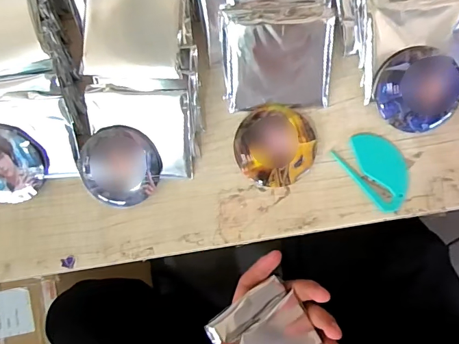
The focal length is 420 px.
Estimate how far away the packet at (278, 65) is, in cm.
36.4
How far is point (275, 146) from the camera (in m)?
0.372
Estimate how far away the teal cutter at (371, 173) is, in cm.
37.0
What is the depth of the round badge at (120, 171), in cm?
37.5
